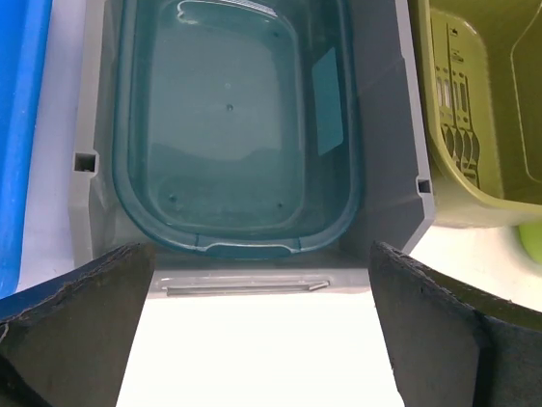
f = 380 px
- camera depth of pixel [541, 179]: 20.7in.
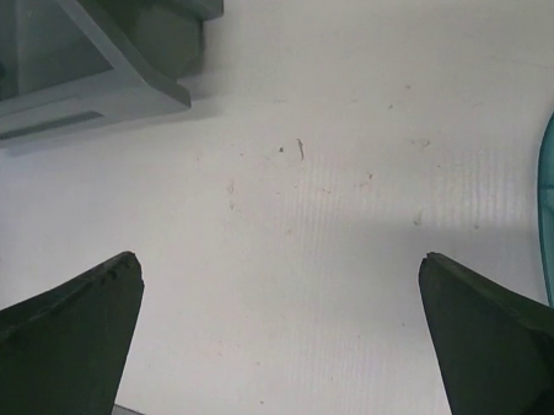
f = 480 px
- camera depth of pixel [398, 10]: 12.3in.
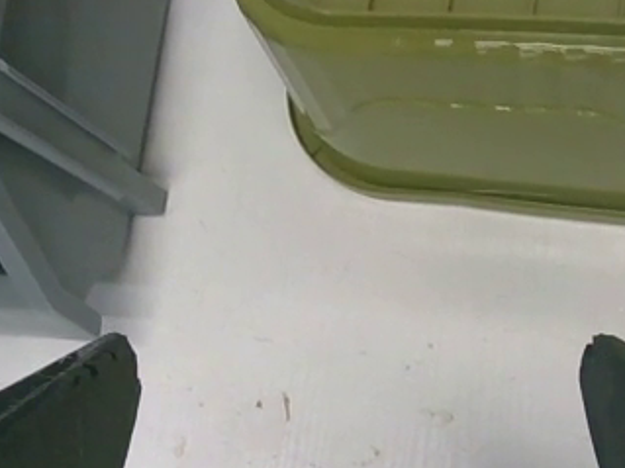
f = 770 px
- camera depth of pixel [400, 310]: 16.2in.
